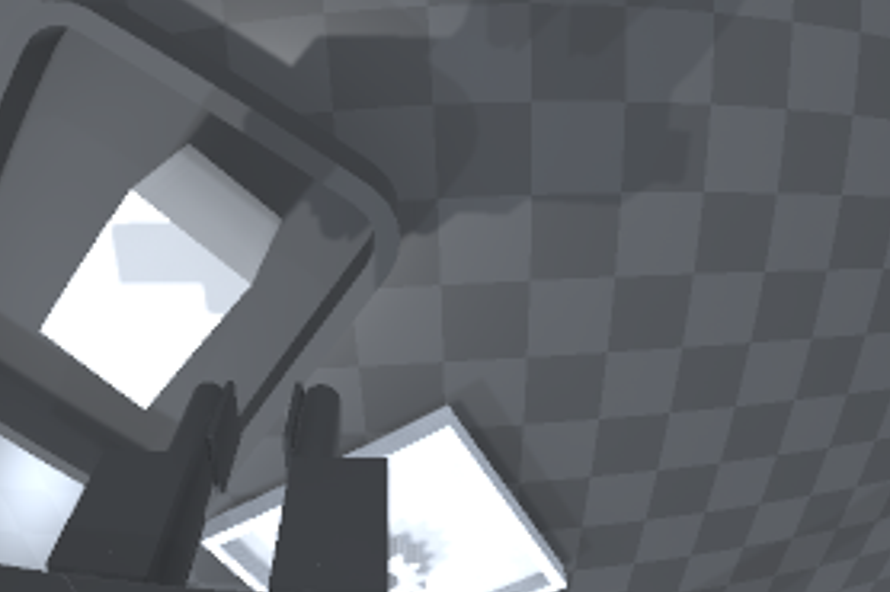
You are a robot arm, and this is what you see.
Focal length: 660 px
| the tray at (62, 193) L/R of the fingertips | left |
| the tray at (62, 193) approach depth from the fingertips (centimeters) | 7.5 |
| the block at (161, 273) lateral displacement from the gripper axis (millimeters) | left: 30 |
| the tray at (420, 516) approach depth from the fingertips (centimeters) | 7.6 |
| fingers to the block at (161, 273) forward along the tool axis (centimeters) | 2.5 |
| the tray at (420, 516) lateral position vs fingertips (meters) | right: 0.042 |
